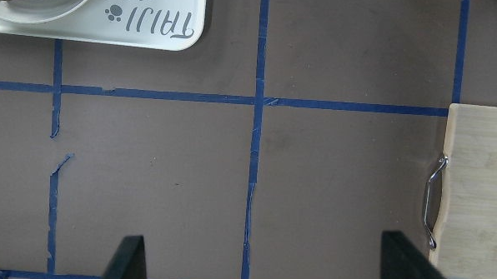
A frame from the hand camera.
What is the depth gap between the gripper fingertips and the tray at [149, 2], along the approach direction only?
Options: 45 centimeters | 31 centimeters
31 centimeters
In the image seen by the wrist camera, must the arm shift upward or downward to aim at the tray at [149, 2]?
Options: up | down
up
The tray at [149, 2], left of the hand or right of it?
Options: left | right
left
